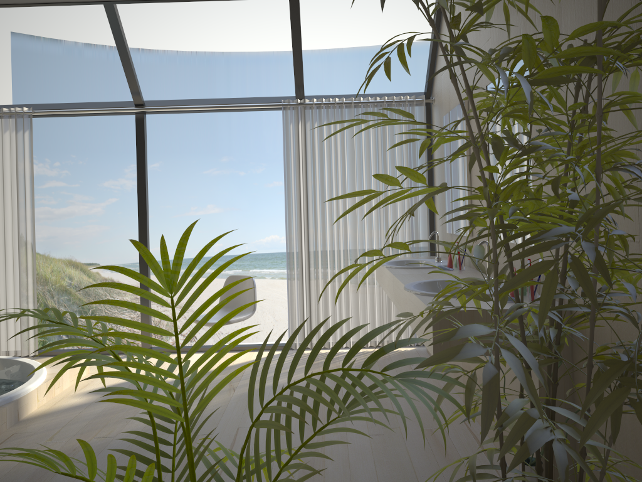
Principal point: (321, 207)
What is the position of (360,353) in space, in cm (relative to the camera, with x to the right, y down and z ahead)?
(32, 119, 452)

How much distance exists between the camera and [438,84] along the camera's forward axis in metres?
4.40

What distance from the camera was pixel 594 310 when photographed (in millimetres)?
913

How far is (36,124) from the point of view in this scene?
13.2 meters

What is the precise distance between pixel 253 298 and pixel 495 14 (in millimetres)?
2640

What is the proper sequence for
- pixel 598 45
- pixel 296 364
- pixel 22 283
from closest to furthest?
pixel 598 45
pixel 296 364
pixel 22 283

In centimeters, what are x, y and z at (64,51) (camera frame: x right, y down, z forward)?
(-629, -383, 1359)

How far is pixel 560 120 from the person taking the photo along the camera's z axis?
970 mm

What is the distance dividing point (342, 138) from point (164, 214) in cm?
1085

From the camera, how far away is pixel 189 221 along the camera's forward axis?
1475cm

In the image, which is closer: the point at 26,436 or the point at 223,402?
the point at 26,436

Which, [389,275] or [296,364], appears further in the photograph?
[389,275]

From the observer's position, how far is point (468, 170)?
3516mm

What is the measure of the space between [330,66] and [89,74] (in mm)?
6158

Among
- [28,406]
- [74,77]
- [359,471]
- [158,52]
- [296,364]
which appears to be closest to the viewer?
[296,364]

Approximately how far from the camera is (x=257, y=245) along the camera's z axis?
591 inches

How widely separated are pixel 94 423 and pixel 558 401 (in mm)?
2468

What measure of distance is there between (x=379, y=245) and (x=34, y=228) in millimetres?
2891

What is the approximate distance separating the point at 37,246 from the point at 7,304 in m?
9.46

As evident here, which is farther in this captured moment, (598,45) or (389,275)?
(389,275)

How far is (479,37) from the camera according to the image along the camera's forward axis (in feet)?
10.6

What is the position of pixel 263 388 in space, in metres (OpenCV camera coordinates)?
(-0.10, 0.33, 1.00)

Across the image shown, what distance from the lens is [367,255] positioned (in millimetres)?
894
